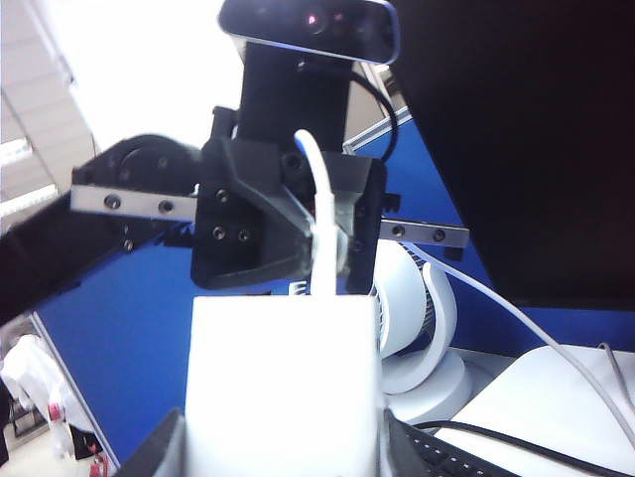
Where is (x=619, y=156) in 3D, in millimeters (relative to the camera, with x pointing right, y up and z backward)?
(217, 59, -332)

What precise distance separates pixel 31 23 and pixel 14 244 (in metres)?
2.451

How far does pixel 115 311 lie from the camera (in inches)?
26.08

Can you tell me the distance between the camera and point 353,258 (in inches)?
7.95

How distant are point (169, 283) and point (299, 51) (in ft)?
1.825

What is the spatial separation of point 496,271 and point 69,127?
233.4 cm

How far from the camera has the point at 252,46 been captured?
0.195 m

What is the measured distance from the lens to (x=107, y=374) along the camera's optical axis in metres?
0.656

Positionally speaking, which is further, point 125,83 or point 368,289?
point 125,83

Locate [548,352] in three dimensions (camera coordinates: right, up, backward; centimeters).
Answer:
(32.3, -16.5, -65.1)

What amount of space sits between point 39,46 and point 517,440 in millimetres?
2570

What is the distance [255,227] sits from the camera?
18.7cm

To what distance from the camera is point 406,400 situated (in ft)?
2.295

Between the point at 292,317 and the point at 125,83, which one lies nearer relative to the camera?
the point at 292,317

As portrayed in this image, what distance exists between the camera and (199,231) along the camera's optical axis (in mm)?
185

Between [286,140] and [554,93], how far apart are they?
9.71 inches

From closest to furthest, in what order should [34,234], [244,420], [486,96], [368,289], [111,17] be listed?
[244,420] → [368,289] → [34,234] → [486,96] → [111,17]

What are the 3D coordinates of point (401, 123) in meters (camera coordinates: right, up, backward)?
(0.116, 0.169, -0.673)

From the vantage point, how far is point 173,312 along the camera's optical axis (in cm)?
68.2

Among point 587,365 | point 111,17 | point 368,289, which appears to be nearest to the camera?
point 368,289

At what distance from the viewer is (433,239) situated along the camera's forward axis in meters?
0.229

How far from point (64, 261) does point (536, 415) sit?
0.520 m

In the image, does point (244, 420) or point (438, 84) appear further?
point (438, 84)
